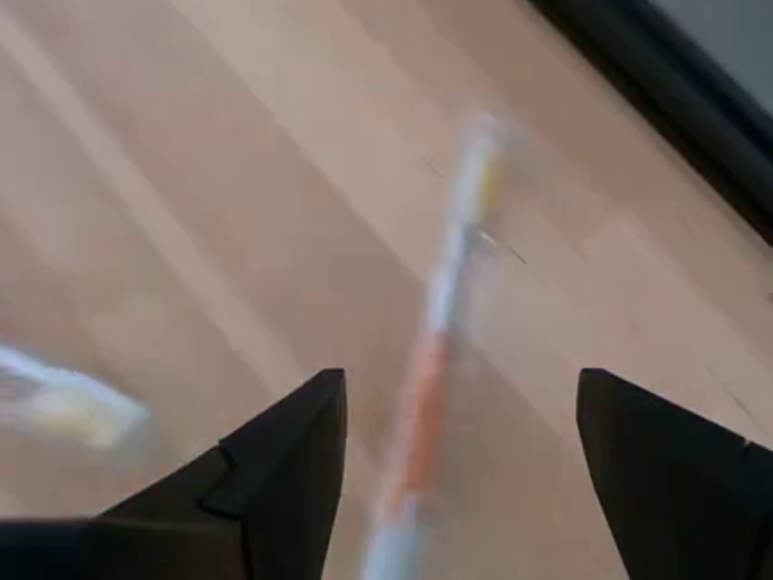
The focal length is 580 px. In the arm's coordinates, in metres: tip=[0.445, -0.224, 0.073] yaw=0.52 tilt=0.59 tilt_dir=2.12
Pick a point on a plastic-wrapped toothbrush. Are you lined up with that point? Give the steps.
Plastic-wrapped toothbrush: at (388, 561)
Where the gripper would land: (451, 409)
Gap right in the image ~ -0.020 m
Gap up in the image ~ -0.045 m
Image right, in the arm's axes = (cos(yaw), sin(yaw)) = (cos(0.52), sin(0.52)) = (0.868, 0.497)
Image up, in the arm's axes = (-sin(yaw), cos(yaw)) = (-0.497, 0.868)
Move = gap right * image right + gap up * image up = -0.020 * (0.868, 0.497) + (-0.045) * (-0.497, 0.868) = (0.005, -0.049) m
Target = tip + move = (0.445, -0.224) + (0.005, -0.049) = (0.450, -0.273) m
Length of the move = sqrt(0.005**2 + (-0.049)**2) = 0.049 m
Lined up (within 0.02 m)? 0.049 >= 0.02, so no
